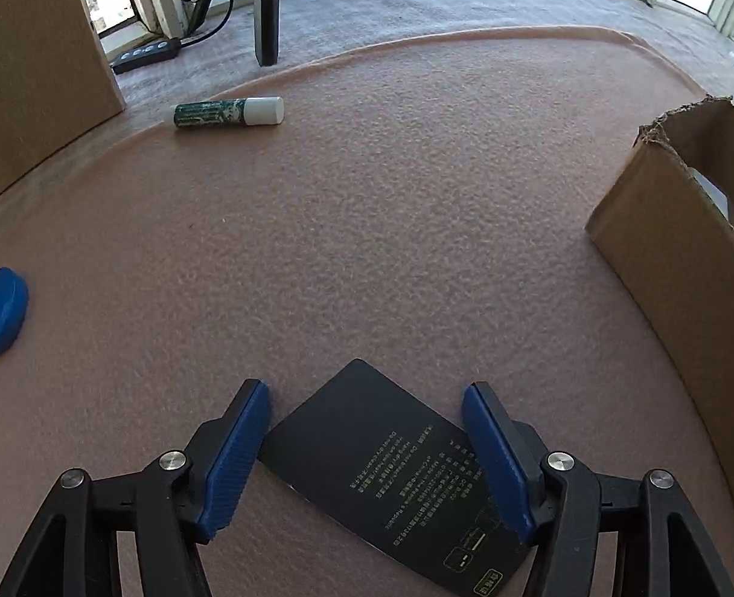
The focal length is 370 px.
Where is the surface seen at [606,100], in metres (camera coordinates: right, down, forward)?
(0.178, -0.146, 0.204)

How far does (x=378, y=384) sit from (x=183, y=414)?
7.2cm

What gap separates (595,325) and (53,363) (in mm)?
241

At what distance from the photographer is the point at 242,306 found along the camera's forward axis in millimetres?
138

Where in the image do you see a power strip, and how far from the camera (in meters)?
(147, 54), 0.228 meters

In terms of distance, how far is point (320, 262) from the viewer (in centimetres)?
14.6

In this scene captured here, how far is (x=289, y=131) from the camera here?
0.179 meters

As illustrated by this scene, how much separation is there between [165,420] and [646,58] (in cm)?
50.8

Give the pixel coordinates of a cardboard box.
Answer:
(690, 299)

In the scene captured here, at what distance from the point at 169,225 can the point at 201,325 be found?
5.7 cm

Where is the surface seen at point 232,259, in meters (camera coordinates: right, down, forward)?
(-0.056, -0.016, 0.146)

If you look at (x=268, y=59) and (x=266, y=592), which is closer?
(x=266, y=592)

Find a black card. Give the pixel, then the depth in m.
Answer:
[395,474], 0.112 m

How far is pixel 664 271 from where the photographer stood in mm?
112

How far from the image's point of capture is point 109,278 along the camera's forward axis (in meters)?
0.144

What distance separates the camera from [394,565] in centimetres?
9.9

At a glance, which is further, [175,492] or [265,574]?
[265,574]

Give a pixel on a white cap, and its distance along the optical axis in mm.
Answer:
(264, 111), 173 mm

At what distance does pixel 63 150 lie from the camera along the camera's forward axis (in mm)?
191

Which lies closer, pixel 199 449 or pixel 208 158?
pixel 199 449

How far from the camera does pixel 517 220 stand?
154 millimetres
